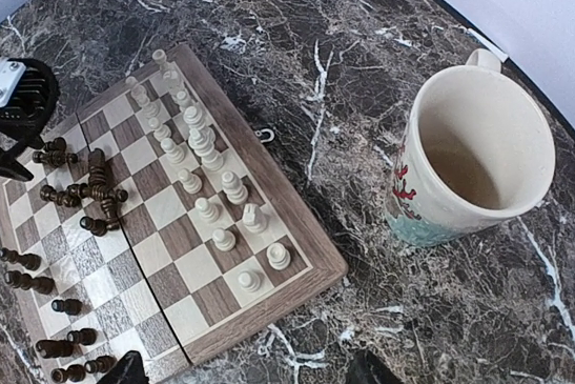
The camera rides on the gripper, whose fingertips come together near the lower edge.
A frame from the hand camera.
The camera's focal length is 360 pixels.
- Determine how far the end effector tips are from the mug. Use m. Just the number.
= 0.235
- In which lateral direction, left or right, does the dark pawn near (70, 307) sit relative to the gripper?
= left
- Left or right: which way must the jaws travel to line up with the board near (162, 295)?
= left
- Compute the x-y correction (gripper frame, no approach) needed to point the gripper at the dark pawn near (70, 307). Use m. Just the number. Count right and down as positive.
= -0.155, 0.128
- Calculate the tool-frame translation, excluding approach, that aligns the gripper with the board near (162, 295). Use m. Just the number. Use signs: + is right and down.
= -0.070, 0.112
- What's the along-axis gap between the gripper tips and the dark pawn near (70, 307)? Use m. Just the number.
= 0.144
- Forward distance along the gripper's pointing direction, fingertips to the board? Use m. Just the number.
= 0.152
